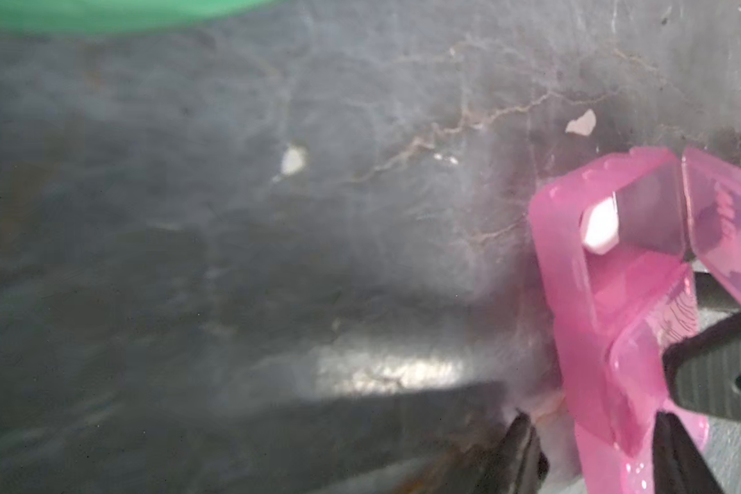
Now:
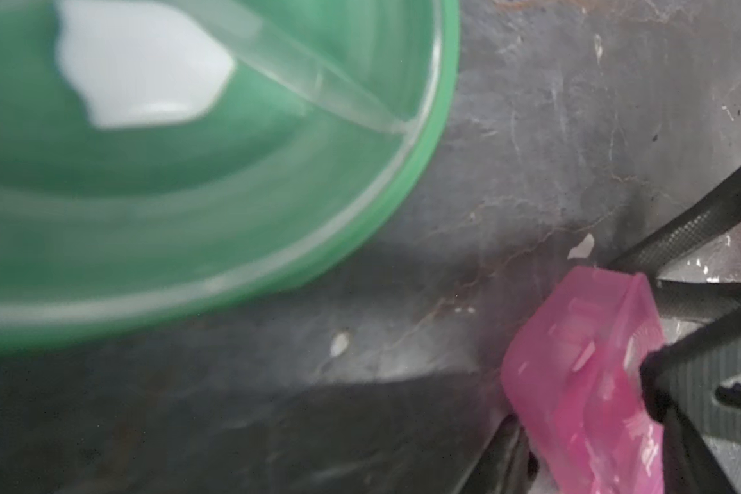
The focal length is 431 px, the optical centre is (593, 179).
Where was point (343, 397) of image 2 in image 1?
[301, 224]
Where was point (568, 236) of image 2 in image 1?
[565, 105]
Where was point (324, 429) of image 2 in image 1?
[279, 256]
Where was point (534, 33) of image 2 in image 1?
out of view
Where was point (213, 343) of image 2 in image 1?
[125, 119]
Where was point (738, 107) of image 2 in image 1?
out of view
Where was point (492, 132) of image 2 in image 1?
out of view
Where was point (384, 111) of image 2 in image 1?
out of view
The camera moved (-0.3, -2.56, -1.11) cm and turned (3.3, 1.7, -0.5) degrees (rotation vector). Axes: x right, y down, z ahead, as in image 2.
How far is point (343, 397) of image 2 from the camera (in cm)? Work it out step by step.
In image 1: (301, 224)
Lens distortion: small, but non-square pixels can throw off triangulation
Depth ≈ 7.4 cm
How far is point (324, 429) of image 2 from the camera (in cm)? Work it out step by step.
In image 1: (279, 256)
Lens distortion: small, but non-square pixels can throw off triangulation
Depth ≈ 7.2 cm
